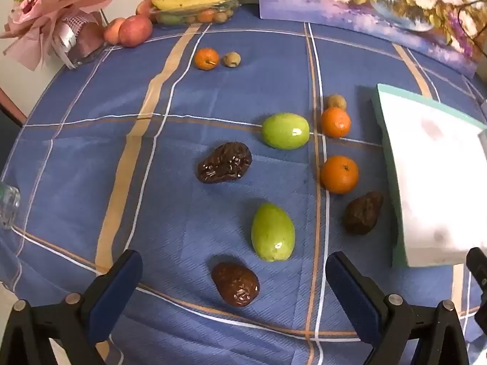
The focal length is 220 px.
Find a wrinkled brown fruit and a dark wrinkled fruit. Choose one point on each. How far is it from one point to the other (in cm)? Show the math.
Wrinkled brown fruit: pixel (363, 211), depth ≈ 17.5 cm
Dark wrinkled fruit: pixel (229, 161), depth ≈ 20.7 cm
Offset across the image ≈ 13.1 cm
Depth offset = 20.7 − 17.5 = 3.2 cm
Straight-line distance = √(offset across the image² + depth offset²) = √(13.1² + 3.2²) = 13.5 cm
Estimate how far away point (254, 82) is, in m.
0.277
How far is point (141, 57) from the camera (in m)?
0.344
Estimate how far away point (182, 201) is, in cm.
22.5
